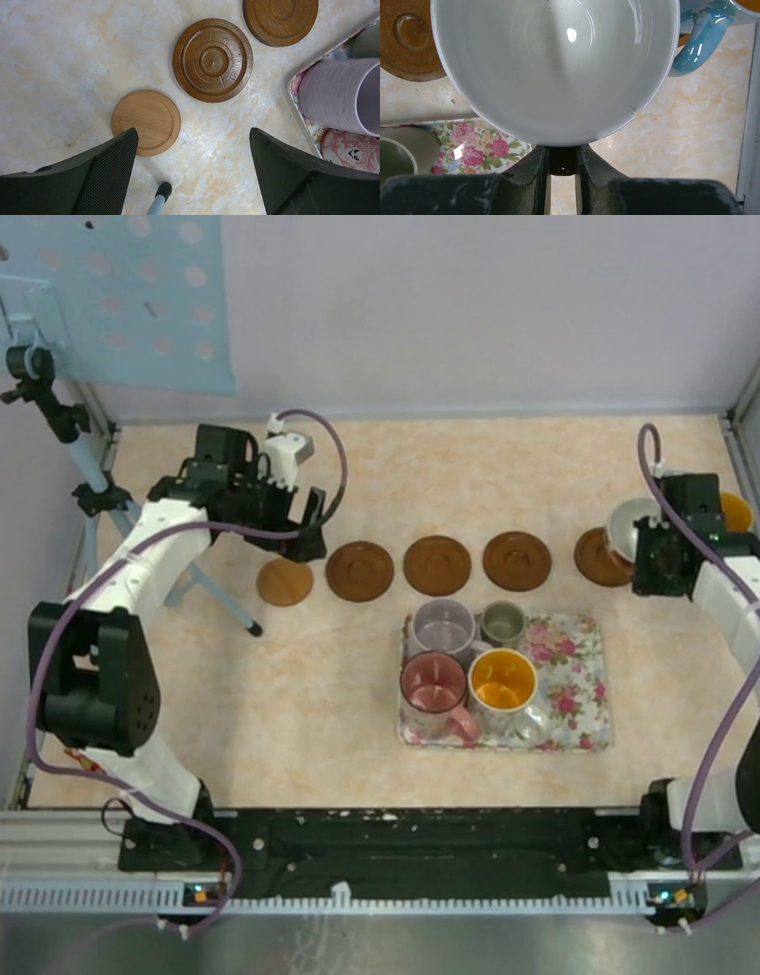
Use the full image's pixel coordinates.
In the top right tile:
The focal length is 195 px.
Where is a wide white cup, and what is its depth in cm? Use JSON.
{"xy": [554, 67], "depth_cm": 13.9}
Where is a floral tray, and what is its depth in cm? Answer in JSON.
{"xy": [469, 147], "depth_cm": 25.4}
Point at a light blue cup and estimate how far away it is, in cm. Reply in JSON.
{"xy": [693, 44], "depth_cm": 12.6}
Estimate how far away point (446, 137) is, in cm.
24.9
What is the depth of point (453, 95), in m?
0.238
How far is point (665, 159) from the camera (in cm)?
27.0
